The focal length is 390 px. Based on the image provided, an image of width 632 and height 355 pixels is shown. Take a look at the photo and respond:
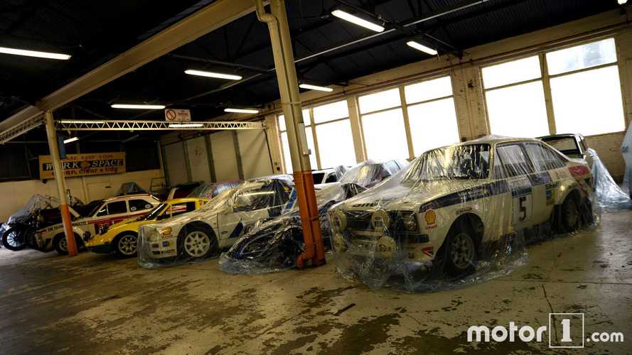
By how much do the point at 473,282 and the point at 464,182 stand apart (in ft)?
3.78

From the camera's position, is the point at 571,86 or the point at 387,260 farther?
the point at 571,86

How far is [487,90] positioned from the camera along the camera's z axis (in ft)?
43.3

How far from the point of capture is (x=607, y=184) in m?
7.10

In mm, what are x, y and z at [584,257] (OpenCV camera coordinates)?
(3064, 912, 4496)

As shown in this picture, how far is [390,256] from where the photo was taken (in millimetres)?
4285

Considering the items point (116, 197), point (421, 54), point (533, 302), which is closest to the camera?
point (533, 302)

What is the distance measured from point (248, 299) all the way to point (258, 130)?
15.4m

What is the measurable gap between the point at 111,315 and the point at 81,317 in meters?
0.50

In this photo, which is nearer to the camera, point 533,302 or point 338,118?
point 533,302

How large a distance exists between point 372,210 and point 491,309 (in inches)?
61.6

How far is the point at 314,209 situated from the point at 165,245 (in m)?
3.26

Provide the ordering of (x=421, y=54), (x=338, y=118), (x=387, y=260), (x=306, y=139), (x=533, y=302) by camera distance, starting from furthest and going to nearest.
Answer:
1. (x=338, y=118)
2. (x=421, y=54)
3. (x=306, y=139)
4. (x=387, y=260)
5. (x=533, y=302)

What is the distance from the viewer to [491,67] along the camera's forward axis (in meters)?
13.1

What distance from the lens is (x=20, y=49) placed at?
769 cm

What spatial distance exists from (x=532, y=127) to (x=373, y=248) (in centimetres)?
1076

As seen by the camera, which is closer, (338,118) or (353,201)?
(353,201)

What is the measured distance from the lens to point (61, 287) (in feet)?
24.0

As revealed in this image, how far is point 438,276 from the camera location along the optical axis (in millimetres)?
4250

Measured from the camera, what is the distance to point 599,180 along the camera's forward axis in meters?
7.22

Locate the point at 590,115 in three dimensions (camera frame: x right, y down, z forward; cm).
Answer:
(826, -187, 1188)

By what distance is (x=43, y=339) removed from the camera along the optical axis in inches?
177

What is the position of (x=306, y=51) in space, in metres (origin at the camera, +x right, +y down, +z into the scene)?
(-0.30, -4.12, 12.88)
